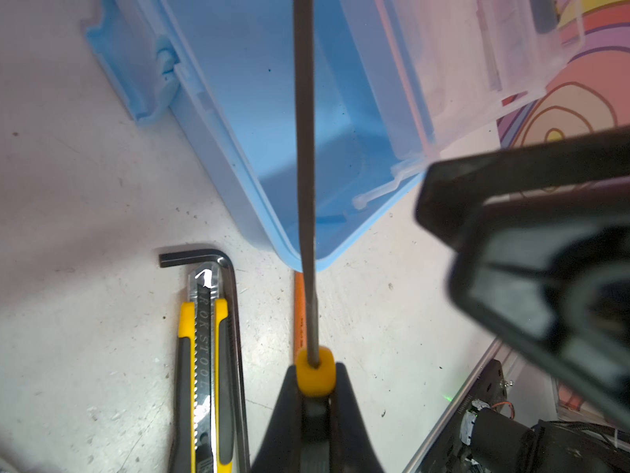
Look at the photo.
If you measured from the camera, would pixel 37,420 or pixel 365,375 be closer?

pixel 37,420

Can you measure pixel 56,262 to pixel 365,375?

25.4 cm

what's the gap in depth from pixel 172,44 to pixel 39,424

2.9 cm

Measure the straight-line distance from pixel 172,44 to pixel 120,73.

6.3 cm

